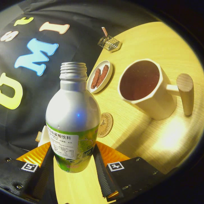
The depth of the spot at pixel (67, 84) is 0.082 m.
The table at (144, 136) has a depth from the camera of 0.188 m.
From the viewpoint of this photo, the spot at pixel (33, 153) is 0.076 m away.
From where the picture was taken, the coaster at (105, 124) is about 0.312 m away.
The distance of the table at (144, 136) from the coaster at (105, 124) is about 0.153 m.
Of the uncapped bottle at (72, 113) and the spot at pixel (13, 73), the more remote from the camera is the spot at pixel (13, 73).
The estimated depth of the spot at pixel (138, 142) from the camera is 0.190 m.
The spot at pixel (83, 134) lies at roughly 0.084 m from the camera.
